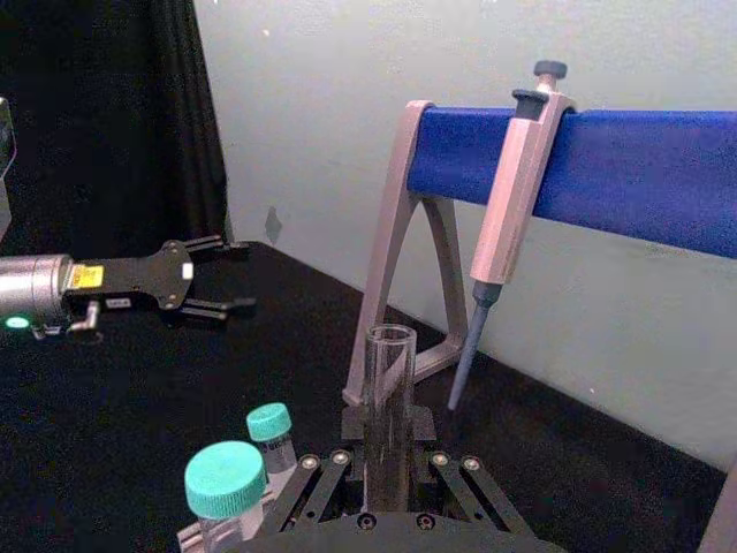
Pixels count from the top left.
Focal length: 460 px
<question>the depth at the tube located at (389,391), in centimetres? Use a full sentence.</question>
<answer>The camera sees the tube located at (389,391) at a depth of 14.0cm.</answer>
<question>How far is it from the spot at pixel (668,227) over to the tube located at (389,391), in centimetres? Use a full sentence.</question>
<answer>The real-world distance between the spot at pixel (668,227) and the tube located at (389,391) is approximately 18.7cm.</answer>
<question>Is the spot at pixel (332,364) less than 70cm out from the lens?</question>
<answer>yes</answer>
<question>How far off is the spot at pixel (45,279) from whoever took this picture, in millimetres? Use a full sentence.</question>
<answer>The range from the camera to the spot at pixel (45,279) is 349mm.</answer>
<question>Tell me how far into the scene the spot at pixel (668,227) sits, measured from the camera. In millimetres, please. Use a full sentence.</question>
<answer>Measured from the camera, the spot at pixel (668,227) is 234mm away.</answer>
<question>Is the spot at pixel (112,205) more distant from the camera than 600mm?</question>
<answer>yes</answer>
